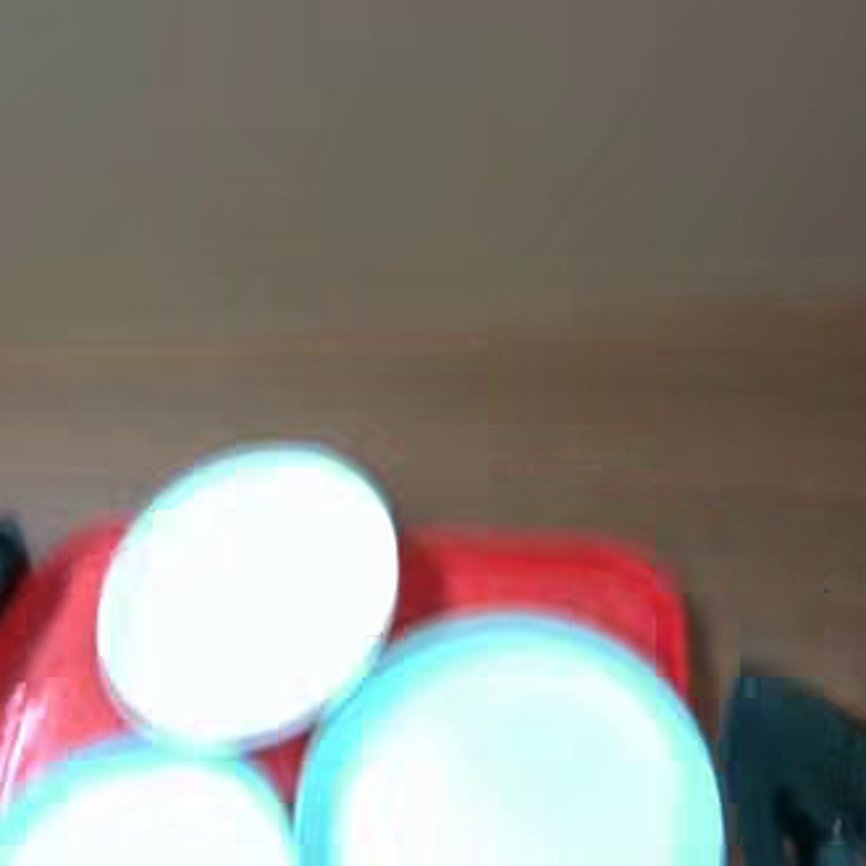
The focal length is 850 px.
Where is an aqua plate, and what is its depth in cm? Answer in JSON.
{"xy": [502, 749], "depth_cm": 41.2}
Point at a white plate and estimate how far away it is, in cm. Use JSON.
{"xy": [245, 589], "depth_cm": 52.8}
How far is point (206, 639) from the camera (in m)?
0.509
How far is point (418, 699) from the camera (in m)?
0.435
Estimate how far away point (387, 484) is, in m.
0.580
